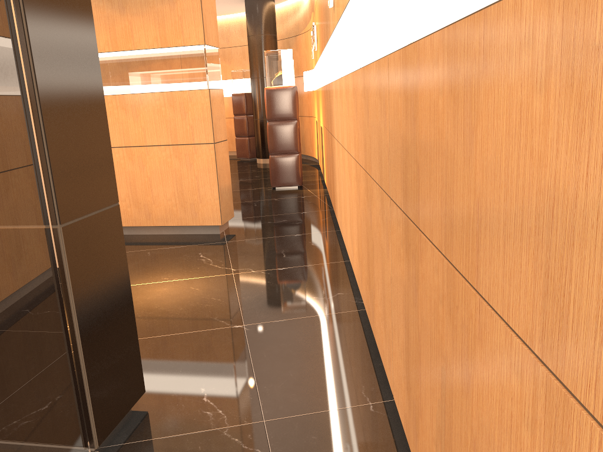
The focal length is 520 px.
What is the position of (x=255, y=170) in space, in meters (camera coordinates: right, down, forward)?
(-0.88, -1.06, 10.09)

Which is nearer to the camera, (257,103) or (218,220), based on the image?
(218,220)

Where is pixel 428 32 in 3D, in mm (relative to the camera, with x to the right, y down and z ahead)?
(313, -477, 1286)

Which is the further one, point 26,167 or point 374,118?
point 374,118

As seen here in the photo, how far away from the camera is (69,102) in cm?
185

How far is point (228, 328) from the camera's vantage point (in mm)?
3134

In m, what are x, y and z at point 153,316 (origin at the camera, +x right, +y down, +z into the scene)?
(-0.95, 0.59, 3.36)

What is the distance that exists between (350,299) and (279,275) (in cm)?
76

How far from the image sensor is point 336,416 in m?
2.21

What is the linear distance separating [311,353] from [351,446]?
784 millimetres

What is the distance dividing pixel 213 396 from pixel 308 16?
910cm

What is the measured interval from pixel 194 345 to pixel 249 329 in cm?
34

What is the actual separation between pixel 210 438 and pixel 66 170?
1182 millimetres

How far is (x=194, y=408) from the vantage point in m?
2.32

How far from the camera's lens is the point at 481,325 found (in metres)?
0.99

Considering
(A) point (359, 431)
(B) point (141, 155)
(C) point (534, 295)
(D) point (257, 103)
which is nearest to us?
(C) point (534, 295)

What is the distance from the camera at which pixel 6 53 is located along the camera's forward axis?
61.8 inches

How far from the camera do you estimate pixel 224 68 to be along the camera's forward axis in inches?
502

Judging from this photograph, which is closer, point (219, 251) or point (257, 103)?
point (219, 251)

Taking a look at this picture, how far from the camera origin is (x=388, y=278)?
6.87ft

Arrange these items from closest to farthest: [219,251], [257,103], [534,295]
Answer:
[534,295]
[219,251]
[257,103]

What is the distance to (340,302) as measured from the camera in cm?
342

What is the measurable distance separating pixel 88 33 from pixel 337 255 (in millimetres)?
2893
